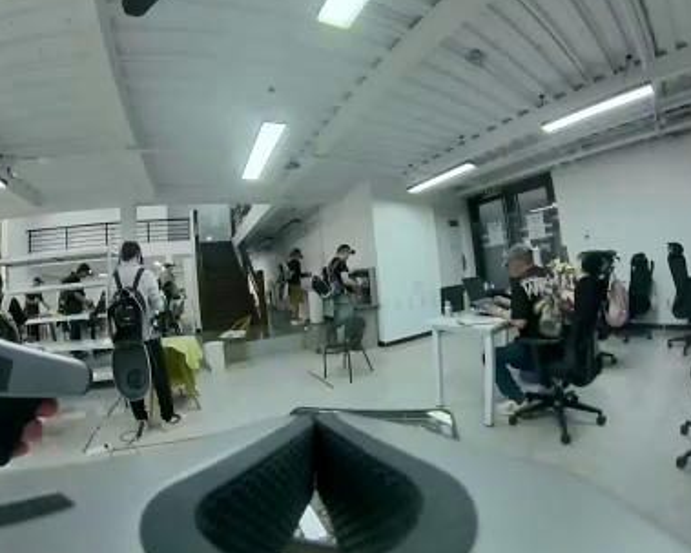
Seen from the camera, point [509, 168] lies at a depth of 415 centimeters.
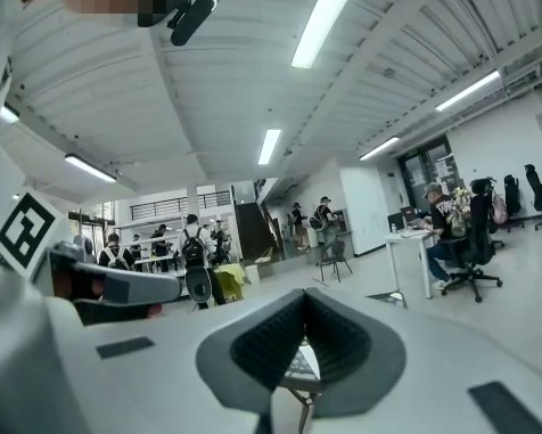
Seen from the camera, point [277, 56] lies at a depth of 135 centimeters.
